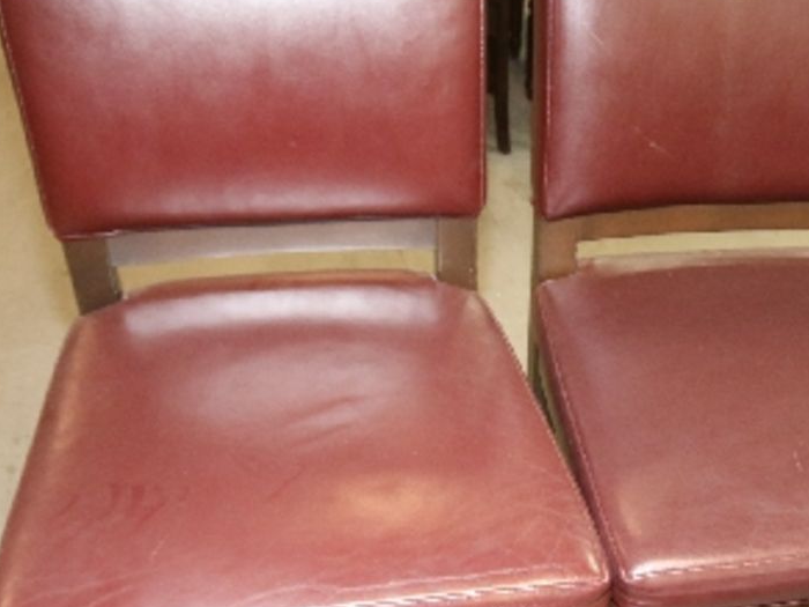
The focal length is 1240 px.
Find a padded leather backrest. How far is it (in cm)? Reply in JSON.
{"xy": [238, 34], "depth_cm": 113.2}
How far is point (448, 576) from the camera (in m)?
0.963
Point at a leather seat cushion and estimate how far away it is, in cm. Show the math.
Position in the image: (282, 496)
Opposite edges: (4, 545), (554, 448)
Size in the image = √((554 − 4)² + (545 − 448)²) = 558 px
Real size ≈ 45.5 cm
Distance = focal length × real size / size in the image = 1240 × 45.5 / 558 = 101.1 cm
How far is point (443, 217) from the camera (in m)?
1.278
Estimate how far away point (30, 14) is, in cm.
107.4
